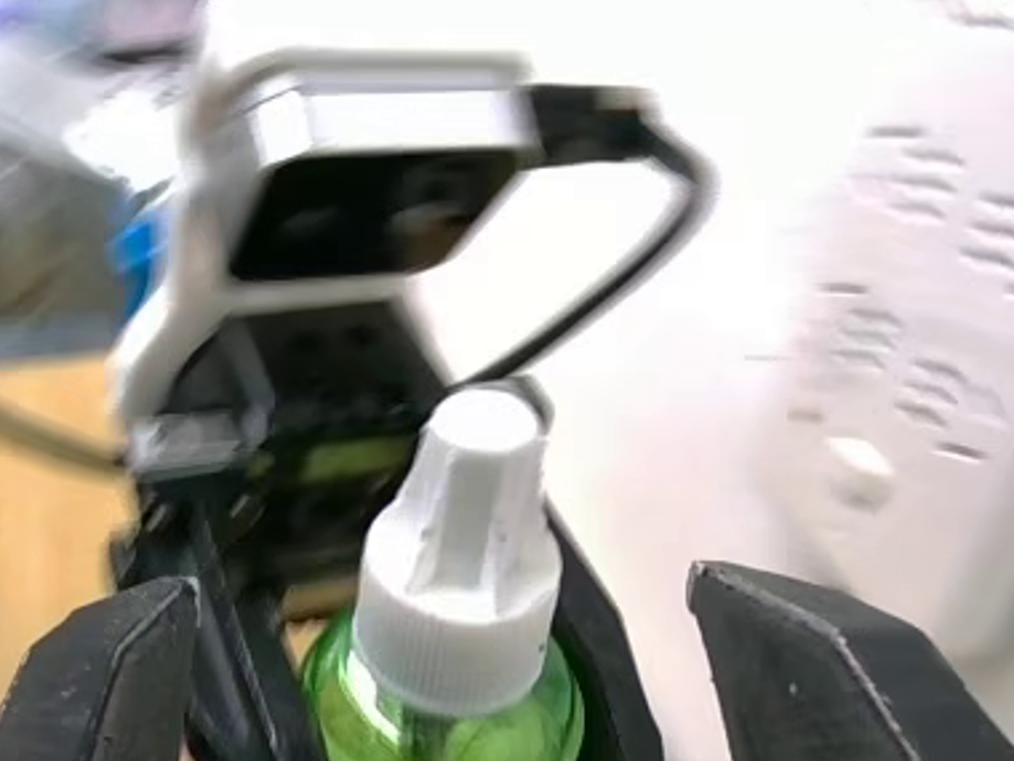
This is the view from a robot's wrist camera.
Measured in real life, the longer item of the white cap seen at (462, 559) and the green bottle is the green bottle.
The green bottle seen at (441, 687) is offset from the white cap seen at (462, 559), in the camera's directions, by 0.1 inches to the left, 0.7 inches down and 0.3 inches forward.
